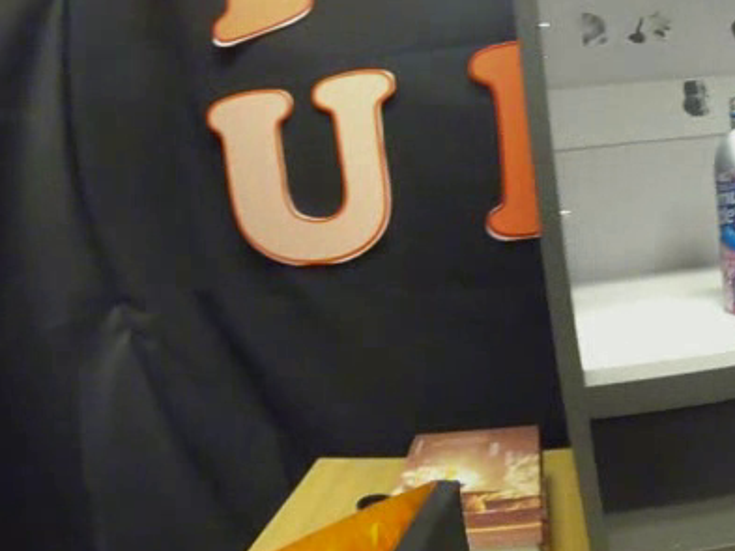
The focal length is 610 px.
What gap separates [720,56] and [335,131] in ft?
1.880

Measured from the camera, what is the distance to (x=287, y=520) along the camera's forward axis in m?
0.844

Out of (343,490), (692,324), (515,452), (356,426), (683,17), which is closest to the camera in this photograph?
(692,324)

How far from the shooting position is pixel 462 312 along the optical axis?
3.030 feet

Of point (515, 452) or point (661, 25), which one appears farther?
point (515, 452)

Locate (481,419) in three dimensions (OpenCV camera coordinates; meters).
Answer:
(0.174, 0.271, 0.969)

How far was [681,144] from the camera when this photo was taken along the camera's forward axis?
60.3 cm

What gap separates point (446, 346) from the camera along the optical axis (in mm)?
949

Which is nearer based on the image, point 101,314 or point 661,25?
point 661,25

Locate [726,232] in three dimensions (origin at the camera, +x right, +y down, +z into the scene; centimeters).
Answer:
(28.5, -3.7, 42.3)

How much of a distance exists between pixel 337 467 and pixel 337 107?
0.662 m

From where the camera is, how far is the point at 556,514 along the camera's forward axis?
2.364 ft

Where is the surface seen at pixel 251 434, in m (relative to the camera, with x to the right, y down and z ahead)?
(-0.248, 0.344, 1.140)

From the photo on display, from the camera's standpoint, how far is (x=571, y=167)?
2.129 feet

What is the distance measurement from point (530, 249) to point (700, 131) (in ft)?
1.092

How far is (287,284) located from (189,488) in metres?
0.474

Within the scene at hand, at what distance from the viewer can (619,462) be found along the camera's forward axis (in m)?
0.574

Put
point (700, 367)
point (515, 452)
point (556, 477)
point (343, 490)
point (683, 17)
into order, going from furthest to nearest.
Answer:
1. point (343, 490)
2. point (556, 477)
3. point (515, 452)
4. point (683, 17)
5. point (700, 367)

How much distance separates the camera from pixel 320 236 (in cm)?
96.5

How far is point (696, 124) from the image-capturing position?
592 millimetres

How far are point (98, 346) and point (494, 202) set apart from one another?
2.357 ft

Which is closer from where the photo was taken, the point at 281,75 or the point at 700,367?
the point at 700,367

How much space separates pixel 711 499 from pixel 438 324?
1.774 feet
